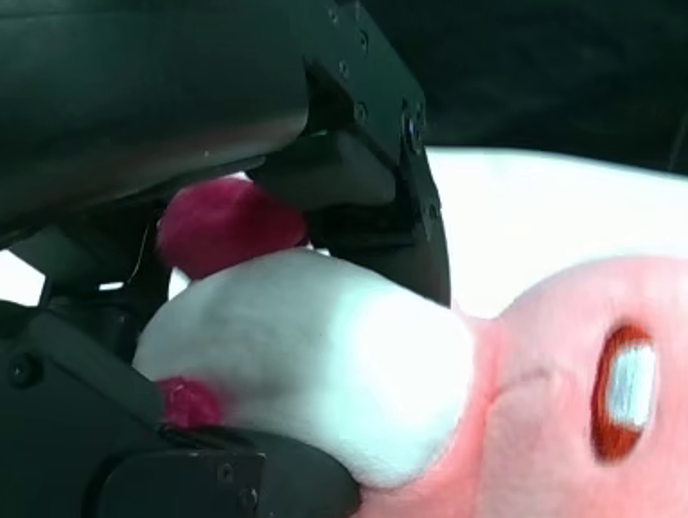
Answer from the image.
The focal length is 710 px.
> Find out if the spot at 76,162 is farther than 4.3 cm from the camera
yes
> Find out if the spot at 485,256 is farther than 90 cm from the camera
no
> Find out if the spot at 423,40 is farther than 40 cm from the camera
yes
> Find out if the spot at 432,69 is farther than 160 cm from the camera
no
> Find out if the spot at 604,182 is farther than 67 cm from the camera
no
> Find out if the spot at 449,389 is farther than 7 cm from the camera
yes
